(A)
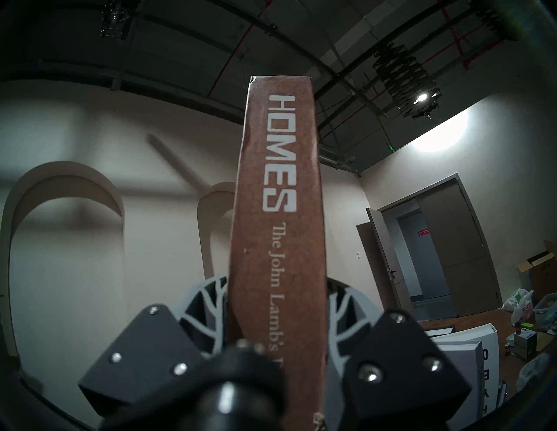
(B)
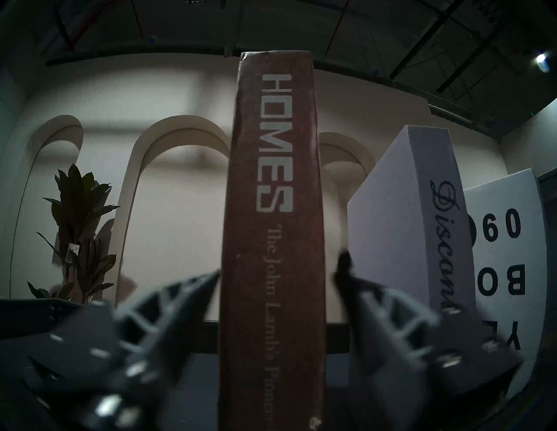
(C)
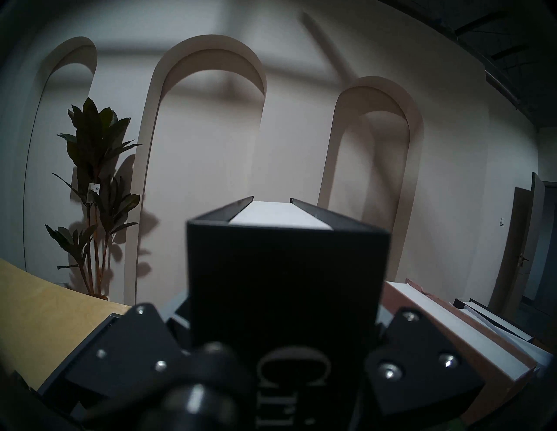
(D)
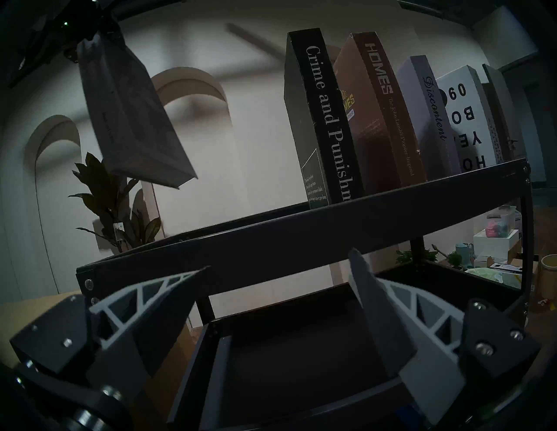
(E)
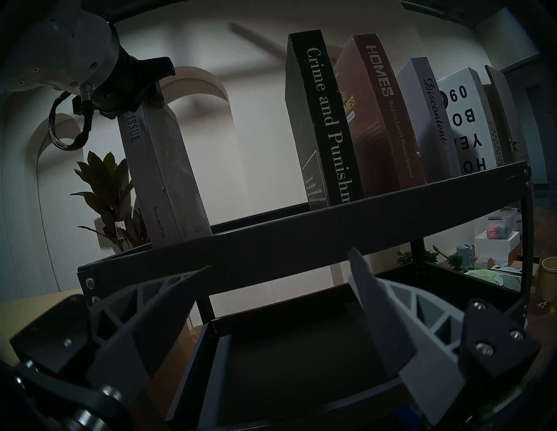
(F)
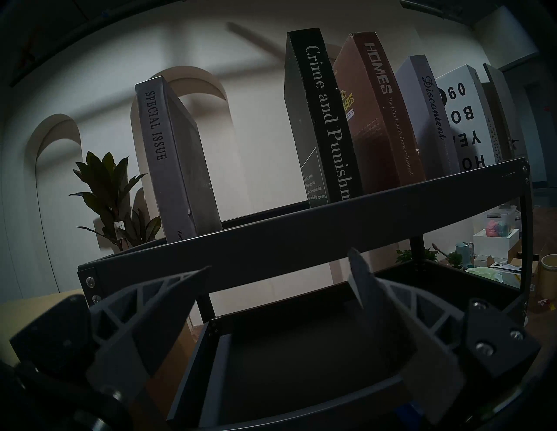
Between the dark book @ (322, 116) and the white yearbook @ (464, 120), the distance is 0.26 m.
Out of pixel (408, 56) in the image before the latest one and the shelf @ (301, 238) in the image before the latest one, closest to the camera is the shelf @ (301, 238) in the image before the latest one.
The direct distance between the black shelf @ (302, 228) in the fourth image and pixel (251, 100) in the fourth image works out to 1.72 m.
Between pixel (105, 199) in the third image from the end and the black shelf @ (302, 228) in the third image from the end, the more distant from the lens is pixel (105, 199) in the third image from the end.
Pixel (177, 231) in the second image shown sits 1.63 m from the camera.
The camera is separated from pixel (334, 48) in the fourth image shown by 1.72 m.
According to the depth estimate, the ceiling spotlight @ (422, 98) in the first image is 1.30 m from the camera.
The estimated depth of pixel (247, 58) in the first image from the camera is 3.31 m.
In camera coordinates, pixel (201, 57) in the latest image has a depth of 1.57 m.
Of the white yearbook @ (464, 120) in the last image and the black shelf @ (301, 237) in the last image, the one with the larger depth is the white yearbook.
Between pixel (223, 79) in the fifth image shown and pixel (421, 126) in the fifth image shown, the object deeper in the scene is pixel (223, 79) in the fifth image shown.
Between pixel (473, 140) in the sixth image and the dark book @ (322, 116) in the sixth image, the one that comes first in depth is the dark book @ (322, 116) in the sixth image.
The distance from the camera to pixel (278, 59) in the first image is 3.49 m.
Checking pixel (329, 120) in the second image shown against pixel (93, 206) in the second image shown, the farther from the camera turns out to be pixel (329, 120) in the second image shown.
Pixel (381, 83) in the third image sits 1.53 m from the camera.
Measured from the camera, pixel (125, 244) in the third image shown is 1.39 m away.
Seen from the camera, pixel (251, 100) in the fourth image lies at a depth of 1.63 m.
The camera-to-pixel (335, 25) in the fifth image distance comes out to 1.69 m.
